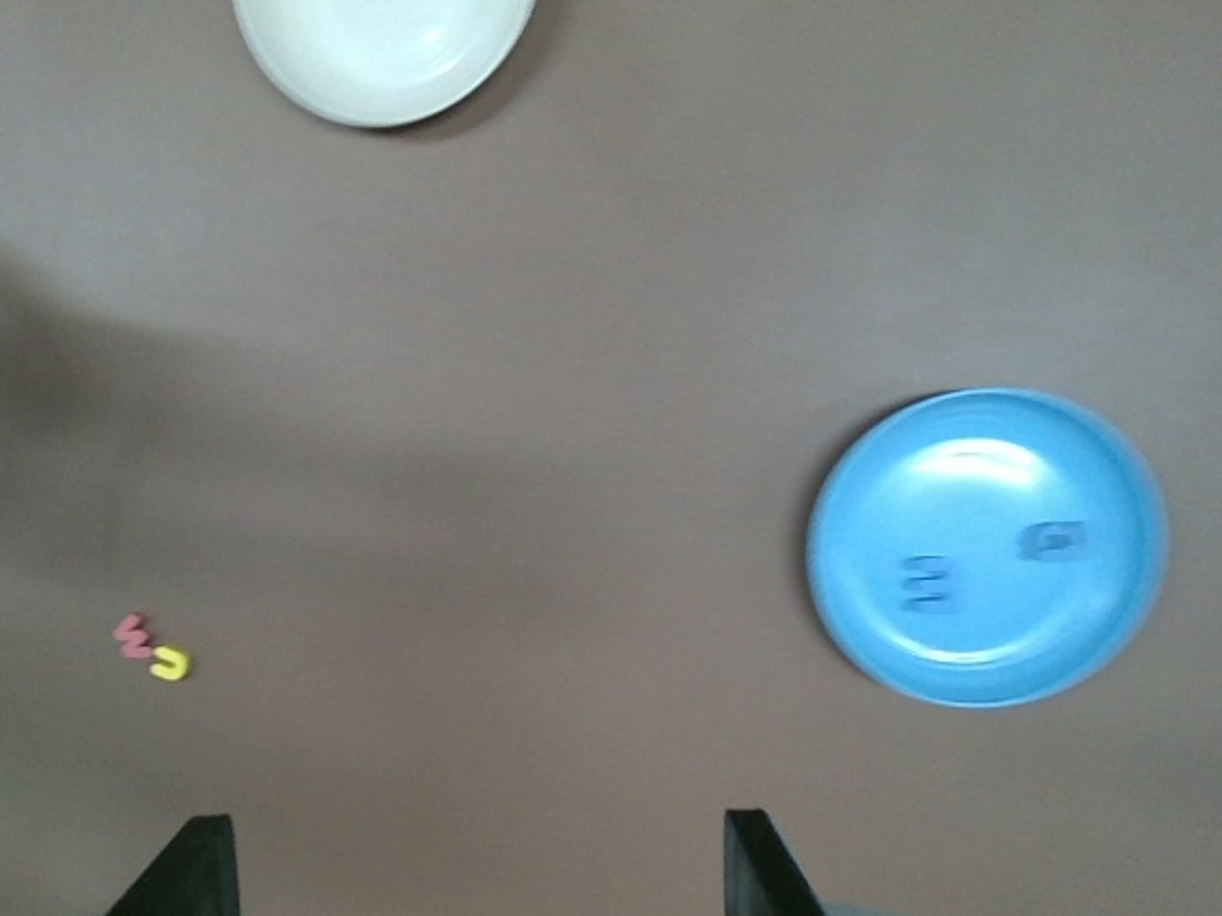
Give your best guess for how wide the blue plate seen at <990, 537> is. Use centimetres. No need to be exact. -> Maybe 20 cm.
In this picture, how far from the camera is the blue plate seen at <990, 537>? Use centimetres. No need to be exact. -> It's roughly 52 cm from the lens.
